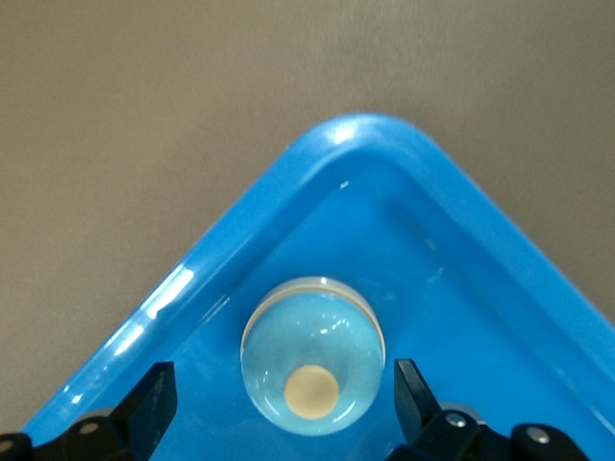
Operator: Depth estimate for the spot at (x=134, y=359), please. [millimeters] Number only.
Robot: 147
Operator: So how far away from us is the spot at (x=105, y=110) in this picture? [millimeters] Number only.
Robot: 169
Operator: Can you tell how far the spot at (x=243, y=50) is from the camera? [millimeters] Number only.
Robot: 165
Operator: Distance, the spot at (x=373, y=51) to the spot at (x=105, y=110)? [millimeters] Number only.
Robot: 124
